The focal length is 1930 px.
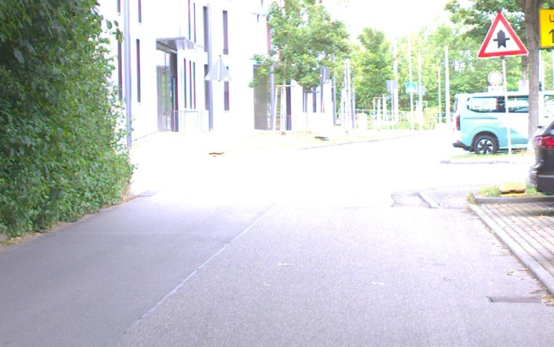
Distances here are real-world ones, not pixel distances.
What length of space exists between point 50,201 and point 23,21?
7.02ft

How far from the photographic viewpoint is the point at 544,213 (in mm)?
26072

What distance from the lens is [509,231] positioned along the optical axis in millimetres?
23539

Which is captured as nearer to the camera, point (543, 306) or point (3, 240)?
point (543, 306)

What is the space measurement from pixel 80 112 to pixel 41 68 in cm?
90

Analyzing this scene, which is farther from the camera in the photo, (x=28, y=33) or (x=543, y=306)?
(x=28, y=33)

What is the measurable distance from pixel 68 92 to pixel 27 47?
72 cm

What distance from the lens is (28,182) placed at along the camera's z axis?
21.7 meters

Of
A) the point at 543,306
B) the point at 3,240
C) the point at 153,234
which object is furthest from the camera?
the point at 153,234

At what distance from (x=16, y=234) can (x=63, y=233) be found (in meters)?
1.38

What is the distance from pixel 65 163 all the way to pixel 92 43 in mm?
1453

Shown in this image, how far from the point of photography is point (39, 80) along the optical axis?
74.5 feet

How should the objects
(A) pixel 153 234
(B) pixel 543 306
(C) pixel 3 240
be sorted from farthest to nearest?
(A) pixel 153 234 → (C) pixel 3 240 → (B) pixel 543 306

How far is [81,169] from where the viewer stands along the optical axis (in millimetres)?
23390

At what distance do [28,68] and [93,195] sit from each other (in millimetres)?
2582

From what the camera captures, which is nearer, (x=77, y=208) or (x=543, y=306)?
(x=543, y=306)

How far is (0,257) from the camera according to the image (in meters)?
19.5

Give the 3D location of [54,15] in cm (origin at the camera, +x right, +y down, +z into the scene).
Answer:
(-255, -180, 2228)

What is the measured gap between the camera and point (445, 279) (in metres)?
17.2

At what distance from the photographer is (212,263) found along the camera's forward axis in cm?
1868

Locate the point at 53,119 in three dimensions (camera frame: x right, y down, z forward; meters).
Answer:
(-2.62, -0.64, 22.73)

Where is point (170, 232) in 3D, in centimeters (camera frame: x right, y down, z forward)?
(-126, 70, 2284)

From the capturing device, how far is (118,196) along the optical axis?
91.0 feet
